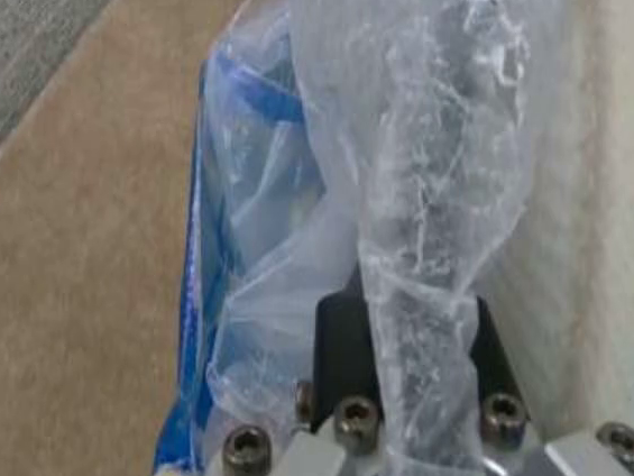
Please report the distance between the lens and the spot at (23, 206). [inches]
19.1

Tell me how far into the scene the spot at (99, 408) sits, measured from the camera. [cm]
41.6

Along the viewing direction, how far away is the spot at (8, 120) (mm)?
527

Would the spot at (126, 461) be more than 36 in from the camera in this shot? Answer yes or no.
no

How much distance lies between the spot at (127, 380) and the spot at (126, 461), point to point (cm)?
5.1

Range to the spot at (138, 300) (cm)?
46.7

